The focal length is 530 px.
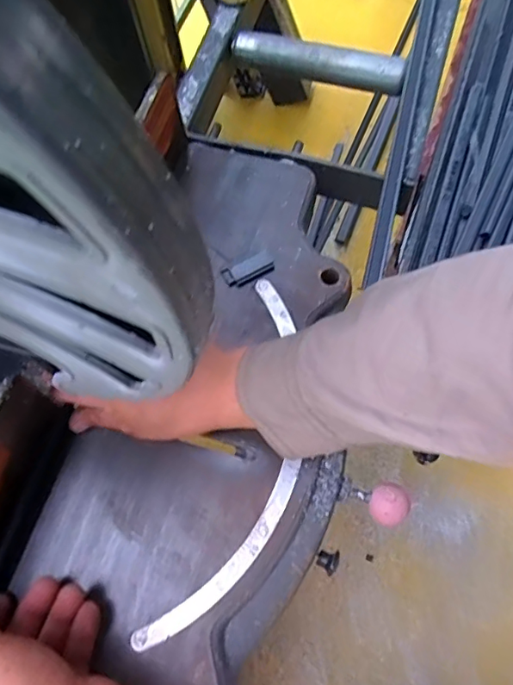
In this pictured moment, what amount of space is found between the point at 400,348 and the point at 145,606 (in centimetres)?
25.4

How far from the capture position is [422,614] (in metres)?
1.008

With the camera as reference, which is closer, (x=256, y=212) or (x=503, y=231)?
(x=256, y=212)

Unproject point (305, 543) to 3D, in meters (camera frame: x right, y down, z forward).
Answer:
(0.036, 0.148, 0.386)

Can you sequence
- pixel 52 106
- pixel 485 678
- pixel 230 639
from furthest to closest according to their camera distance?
pixel 485 678 → pixel 230 639 → pixel 52 106

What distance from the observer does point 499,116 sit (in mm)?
1174

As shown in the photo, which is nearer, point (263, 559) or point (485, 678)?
point (263, 559)

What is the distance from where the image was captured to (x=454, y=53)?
127.9 cm

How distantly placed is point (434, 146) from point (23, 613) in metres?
1.178

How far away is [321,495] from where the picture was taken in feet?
1.306

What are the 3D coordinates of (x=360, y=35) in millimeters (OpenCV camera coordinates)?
(348, -1023, 1788)

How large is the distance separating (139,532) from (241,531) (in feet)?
0.247

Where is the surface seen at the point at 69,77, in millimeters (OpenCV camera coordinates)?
(-34, -48, 98)

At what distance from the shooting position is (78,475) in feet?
1.331

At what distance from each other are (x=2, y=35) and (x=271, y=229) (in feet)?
1.325

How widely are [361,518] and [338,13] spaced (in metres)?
1.576

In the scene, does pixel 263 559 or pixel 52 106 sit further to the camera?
pixel 263 559

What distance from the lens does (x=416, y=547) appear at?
1.048 m

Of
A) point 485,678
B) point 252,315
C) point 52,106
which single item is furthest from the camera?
point 485,678

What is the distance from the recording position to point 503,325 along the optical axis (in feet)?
0.901

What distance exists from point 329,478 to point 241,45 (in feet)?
1.531

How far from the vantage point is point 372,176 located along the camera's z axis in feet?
1.664

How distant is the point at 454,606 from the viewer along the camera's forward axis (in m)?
1.013
